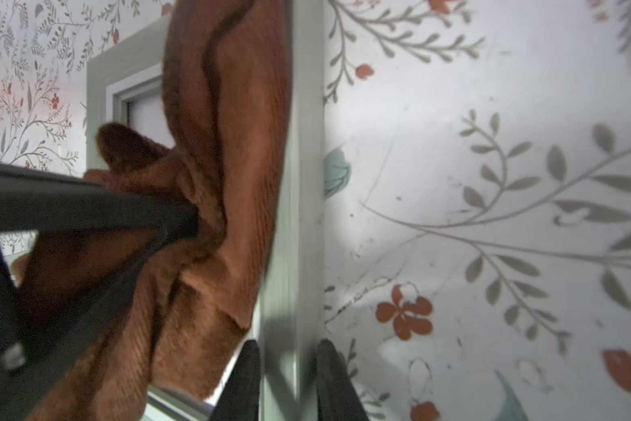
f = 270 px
The sideways and vertical offset from the gripper's axis to the cloth near <169, 345> is 4.4 centimeters to the left and 0.0 centimeters up.
